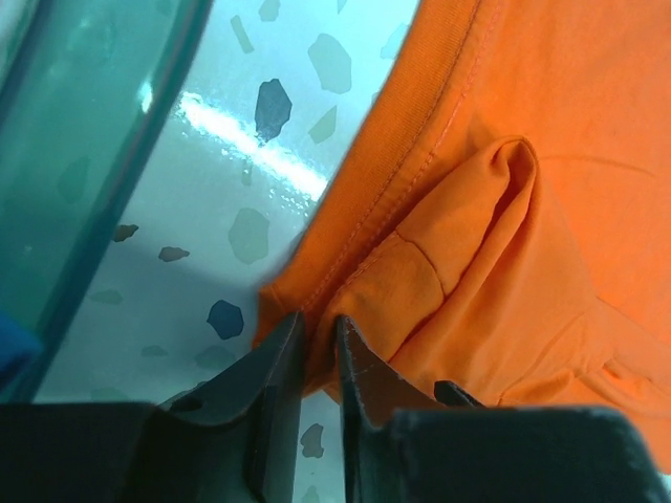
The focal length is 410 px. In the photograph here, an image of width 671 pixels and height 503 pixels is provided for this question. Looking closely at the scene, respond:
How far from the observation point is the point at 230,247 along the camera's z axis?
13.9cm

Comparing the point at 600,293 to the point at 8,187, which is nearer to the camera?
the point at 8,187

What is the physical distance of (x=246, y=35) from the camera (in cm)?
12.4

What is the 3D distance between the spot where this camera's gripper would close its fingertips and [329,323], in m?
0.004

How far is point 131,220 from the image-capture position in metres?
0.122

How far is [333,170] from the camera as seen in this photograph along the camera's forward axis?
15.1cm

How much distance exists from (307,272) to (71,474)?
12.4cm

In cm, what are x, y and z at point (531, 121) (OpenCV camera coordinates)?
(8.8, -6.3, 19.0)

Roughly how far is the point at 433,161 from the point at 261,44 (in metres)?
0.074

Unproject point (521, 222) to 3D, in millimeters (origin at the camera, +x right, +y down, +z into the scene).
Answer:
(70, -13, 158)

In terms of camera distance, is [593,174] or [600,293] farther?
[600,293]

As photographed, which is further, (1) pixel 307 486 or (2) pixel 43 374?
(1) pixel 307 486

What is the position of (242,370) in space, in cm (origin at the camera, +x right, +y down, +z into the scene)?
(-2.3, 2.6, 9.2)

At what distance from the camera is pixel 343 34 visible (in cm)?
13.9

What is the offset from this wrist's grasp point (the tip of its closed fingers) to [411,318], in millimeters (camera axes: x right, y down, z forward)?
(34, -1, 3)

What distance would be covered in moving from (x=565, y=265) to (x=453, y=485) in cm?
19.6

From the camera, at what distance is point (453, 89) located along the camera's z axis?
0.509ft

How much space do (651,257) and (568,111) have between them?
14.7 cm

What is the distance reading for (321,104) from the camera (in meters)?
0.142

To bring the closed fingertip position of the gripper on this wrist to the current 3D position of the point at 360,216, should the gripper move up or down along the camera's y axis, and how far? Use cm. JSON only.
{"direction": "up", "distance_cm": 3.9}

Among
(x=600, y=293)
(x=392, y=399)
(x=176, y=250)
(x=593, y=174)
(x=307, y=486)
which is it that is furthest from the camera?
(x=600, y=293)

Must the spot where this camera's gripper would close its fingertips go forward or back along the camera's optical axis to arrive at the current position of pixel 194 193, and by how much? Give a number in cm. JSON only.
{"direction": "back", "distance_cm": 1.9}

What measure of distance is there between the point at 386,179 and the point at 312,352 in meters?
0.071

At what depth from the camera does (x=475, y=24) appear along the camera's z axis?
0.156 meters

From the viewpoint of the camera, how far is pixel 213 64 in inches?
4.79

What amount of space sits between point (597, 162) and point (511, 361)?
12.0 centimetres

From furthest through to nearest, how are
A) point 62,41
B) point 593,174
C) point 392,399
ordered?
point 593,174, point 62,41, point 392,399
